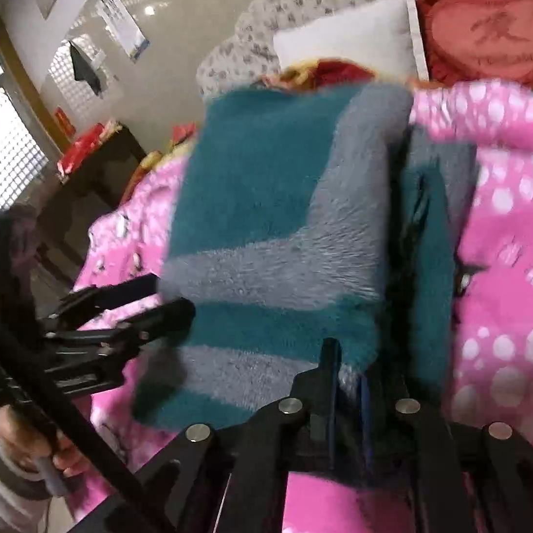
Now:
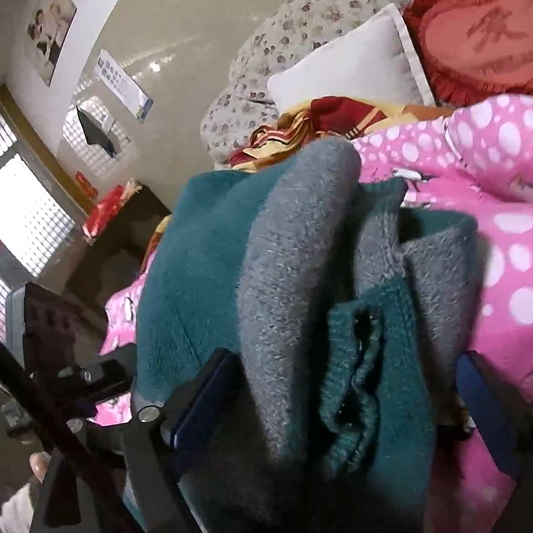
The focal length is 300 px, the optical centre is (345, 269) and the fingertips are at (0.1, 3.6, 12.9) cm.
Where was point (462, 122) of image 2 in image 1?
[460, 94]
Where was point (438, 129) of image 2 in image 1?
[436, 99]
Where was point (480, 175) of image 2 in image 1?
[467, 136]
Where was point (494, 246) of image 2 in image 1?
[483, 165]
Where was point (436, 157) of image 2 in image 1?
[431, 122]
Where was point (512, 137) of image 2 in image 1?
[498, 110]
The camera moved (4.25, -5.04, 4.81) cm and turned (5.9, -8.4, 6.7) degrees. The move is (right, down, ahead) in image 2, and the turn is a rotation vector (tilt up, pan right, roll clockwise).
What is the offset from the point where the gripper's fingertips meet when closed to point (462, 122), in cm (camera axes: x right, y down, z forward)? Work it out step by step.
Same point in image 1: (460, 94)
Lens distortion: too large to triangulate
Estimated depth ≈ 20.0 cm
Right of the camera ≈ 9.0 cm
Down from the camera ≈ -11.4 cm
From the fingertips = (right, down, depth) − fingertips = (9.0, -11.4, 20.0) − (0.1, 3.6, 12.9) = (8.9, -15.0, 7.1) cm
Would closing now pinch that exact spot? no
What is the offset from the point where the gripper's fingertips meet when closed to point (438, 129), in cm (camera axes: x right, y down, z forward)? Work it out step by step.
Same point in image 1: (436, 99)
Lens distortion: too large to triangulate
Estimated depth ≈ 28.4 cm
Right of the camera ≈ 9.9 cm
Down from the camera ≈ -14.9 cm
From the fingertips = (right, down, depth) − fingertips = (9.9, -14.9, 28.4) − (0.1, 3.6, 12.9) = (9.8, -18.5, 15.5) cm
Would closing now pinch that exact spot? no
